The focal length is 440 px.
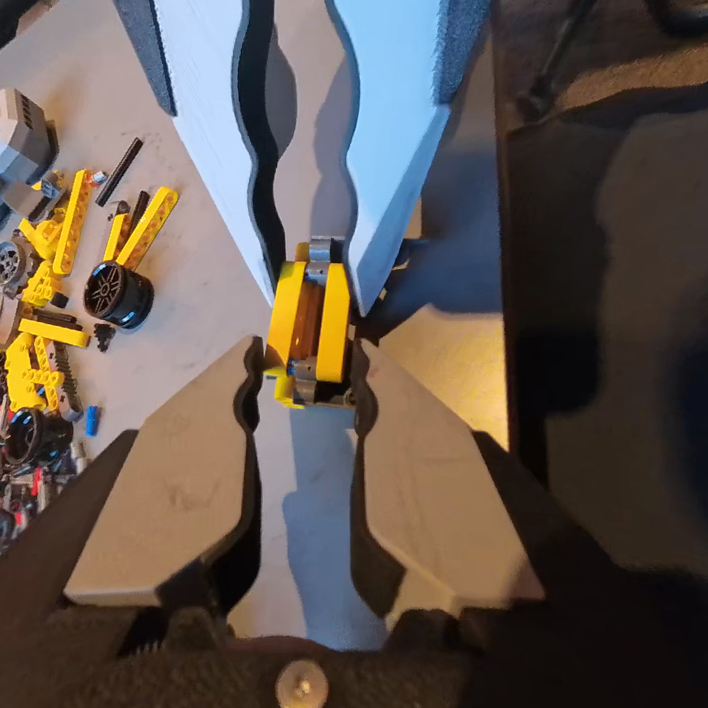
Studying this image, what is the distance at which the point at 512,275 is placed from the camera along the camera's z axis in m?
0.24

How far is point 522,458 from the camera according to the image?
0.22 meters

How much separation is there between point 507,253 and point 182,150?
0.616 ft

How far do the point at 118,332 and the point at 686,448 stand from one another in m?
0.27

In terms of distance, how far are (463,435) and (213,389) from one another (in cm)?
5.9

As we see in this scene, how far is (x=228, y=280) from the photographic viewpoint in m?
0.20

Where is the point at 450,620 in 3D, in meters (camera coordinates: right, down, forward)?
(0.014, 0.039, 0.063)

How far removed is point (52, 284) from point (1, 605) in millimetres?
258

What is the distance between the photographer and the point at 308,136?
0.666 ft

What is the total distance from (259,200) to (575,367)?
16.4 cm

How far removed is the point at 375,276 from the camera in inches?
5.48

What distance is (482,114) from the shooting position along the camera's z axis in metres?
0.17

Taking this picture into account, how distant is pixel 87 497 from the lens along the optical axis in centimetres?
7.2

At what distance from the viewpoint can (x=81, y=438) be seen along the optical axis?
8.55 inches

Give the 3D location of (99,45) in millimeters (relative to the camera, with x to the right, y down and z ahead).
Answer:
(-190, -227, 321)

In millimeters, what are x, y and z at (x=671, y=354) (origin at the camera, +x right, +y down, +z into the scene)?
(132, 2, 200)

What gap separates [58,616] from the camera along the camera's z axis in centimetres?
5.4

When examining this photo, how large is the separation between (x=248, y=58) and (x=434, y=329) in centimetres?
9.5
